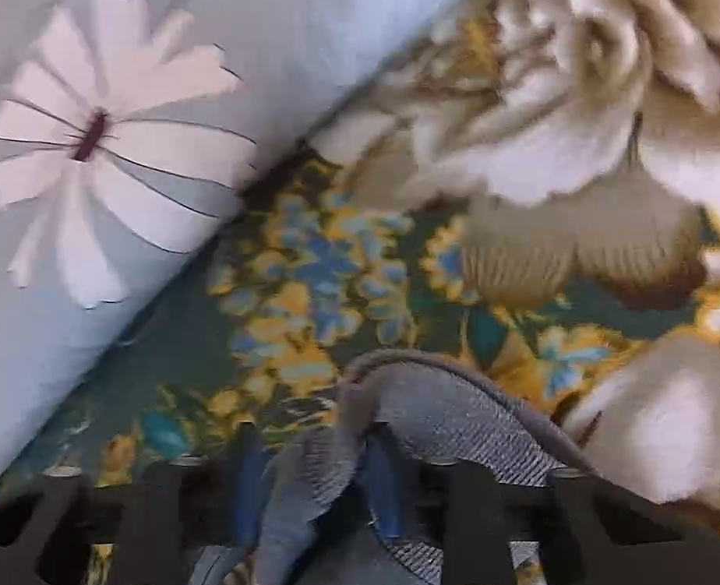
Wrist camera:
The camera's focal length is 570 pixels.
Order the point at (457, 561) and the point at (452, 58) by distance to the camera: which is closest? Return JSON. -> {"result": "point at (457, 561)"}
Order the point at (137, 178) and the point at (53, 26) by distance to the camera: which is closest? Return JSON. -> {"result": "point at (137, 178)"}
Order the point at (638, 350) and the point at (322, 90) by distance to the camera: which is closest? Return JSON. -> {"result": "point at (638, 350)"}
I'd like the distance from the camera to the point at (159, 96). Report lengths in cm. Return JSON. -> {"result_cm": 26.5}
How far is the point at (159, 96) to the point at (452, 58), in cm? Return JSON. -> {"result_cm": 14.4}
